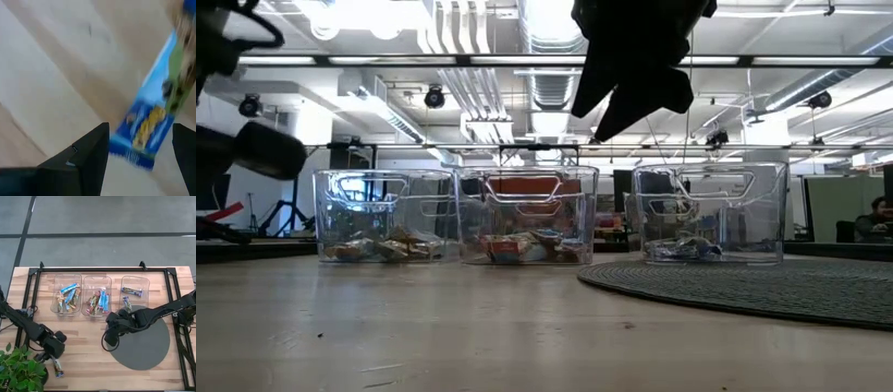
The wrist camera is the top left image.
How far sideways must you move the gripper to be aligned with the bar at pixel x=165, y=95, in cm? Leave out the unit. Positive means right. 1.9
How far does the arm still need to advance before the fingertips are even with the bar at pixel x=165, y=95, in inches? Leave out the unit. 0.9
